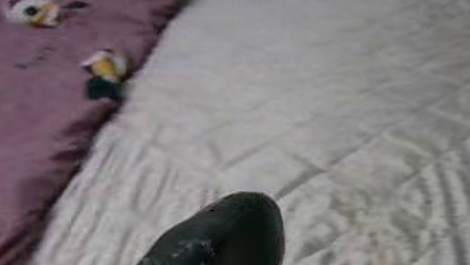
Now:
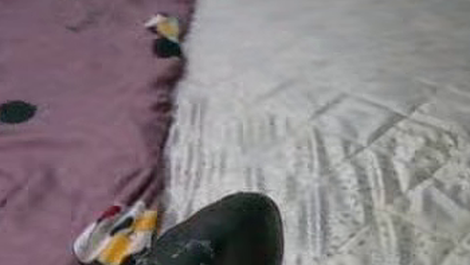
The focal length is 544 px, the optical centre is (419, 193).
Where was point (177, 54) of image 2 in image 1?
[109, 95]
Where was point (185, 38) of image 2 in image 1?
[135, 74]
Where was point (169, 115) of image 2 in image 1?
[78, 164]
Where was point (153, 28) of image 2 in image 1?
[89, 67]
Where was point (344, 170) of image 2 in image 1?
hidden
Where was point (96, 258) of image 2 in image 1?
out of view
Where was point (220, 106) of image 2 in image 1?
[134, 154]
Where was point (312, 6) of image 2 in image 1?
[277, 36]
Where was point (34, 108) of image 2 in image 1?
out of view
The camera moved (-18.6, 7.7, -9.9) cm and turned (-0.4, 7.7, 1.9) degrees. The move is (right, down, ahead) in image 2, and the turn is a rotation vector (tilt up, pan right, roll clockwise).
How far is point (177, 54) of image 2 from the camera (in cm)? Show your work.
Same point in image 1: (109, 95)
Lens distortion: small
Corrected for the turn = (109, 95) rotated by (0.4, -7.7, -1.9) degrees = (-1, 94)
Shift in x = -1 − 177 = -178 px
Pixels from centre = -1 − 419 = -420 px
Depth = (focal length × move right − pixels from centre × move ahead) / shift = (544 × (-18.6) − (-420) × (-9.9)) / (-178) = (-10118.4 − 4158) / (-178) = -14276.4 / (-178) = 80.2 cm
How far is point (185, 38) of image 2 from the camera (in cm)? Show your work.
Same point in image 1: (135, 74)
Lens distortion: small
Corrected for the turn = (135, 74) rotated by (0.4, -7.7, -1.9) degrees = (29, 71)
Shift in x = 29 − 185 = -156 px
Pixels from centre = 29 − 419 = -390 px
Depth = (focal length × move right − pixels from centre × move ahead) / shift = (544 × (-18.6) − (-390) × (-9.9)) / (-156) = (-10118.4 − 3861) / (-156) = -13979.4 / (-156) = 89.6 cm
